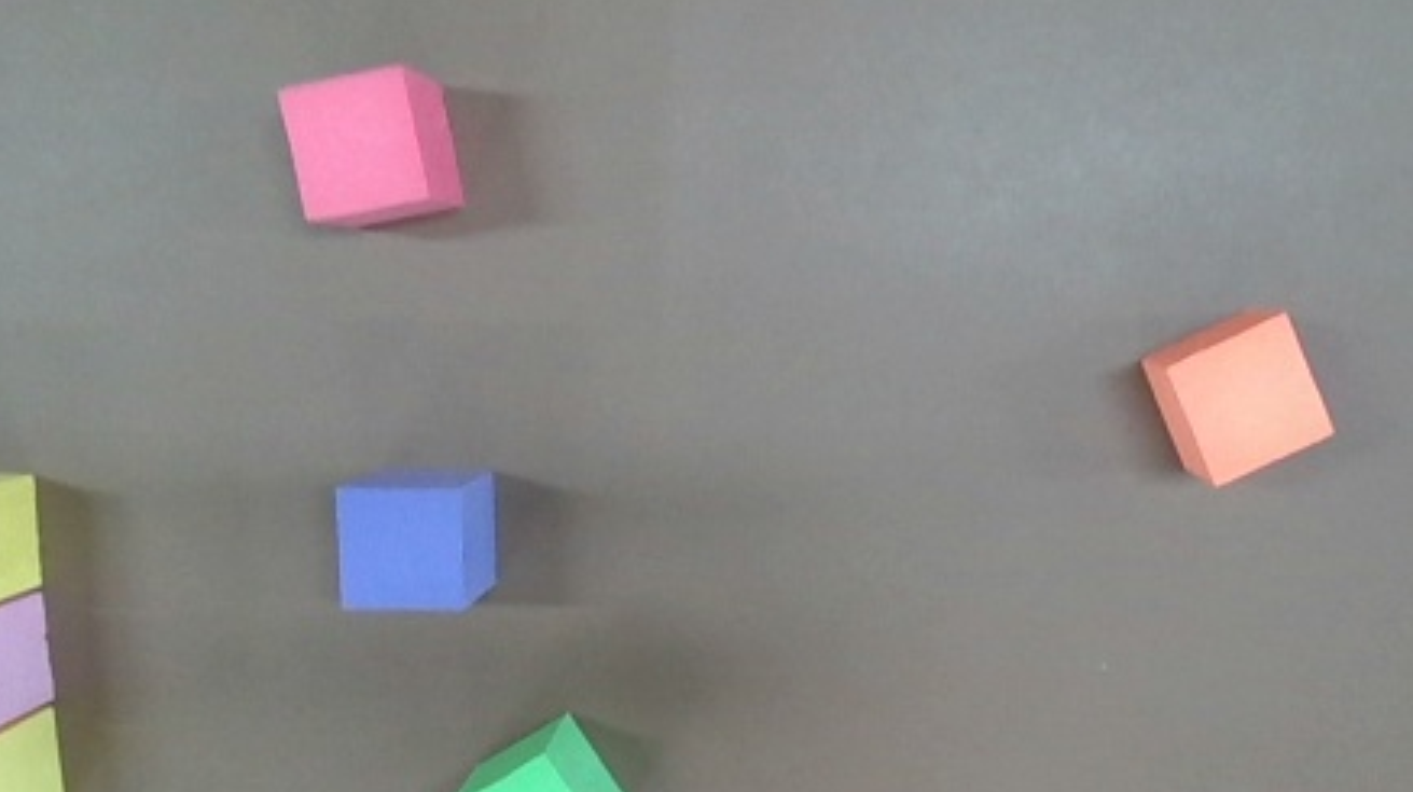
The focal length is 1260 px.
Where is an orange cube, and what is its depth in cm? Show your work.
Location: (1240, 392)
Opposite edges: (1169, 424), (1307, 369)
Size in pixels = √((1307 - 1169)² + (424 - 369)²) = 149 px
Actual size ≈ 6.6 cm
Depth = focal length · actual size / size in pixels = 1260 · 6.6 / 149 = 55.8 cm
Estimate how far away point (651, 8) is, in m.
0.605
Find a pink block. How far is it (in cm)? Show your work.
Location: (370, 134)
Opposite edges: (295, 163), (450, 131)
Size in pixels = √((450 - 295)² + (163 - 131)²) = 158 px
Actual size ≈ 7.2 cm
Depth = focal length · actual size / size in pixels = 1260 · 7.2 / 158 = 57.4 cm
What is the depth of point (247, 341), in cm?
63.5
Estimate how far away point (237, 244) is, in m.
0.627
